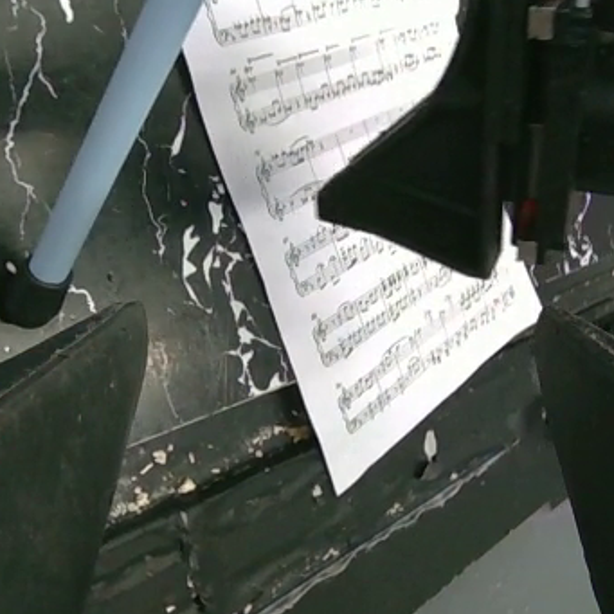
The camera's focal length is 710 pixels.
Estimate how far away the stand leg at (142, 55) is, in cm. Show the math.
Physical span ≈ 1.3 cm
Endpoints: (125, 47), (169, 68)
Apparent span = √((169 - 125)² + (68 - 47)²) = 49 px
Depth = focal length · physical span / apparent span = 710 · 1.3 / 49 = 18.8 cm
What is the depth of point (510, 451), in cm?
48.0
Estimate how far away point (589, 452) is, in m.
0.118
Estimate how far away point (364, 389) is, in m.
0.386
